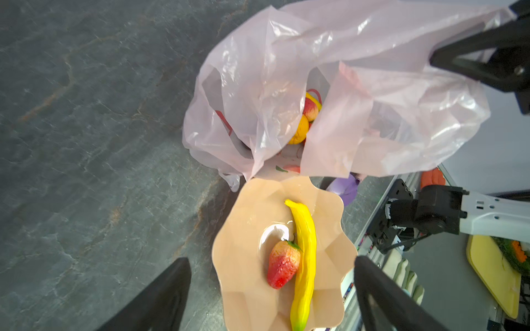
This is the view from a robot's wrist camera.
* **jaw tip to the red strawberry seen at (283, 265) distance:** 9 inches
* **jaw tip to the yellow banana seen at (304, 257) distance:** 9 inches
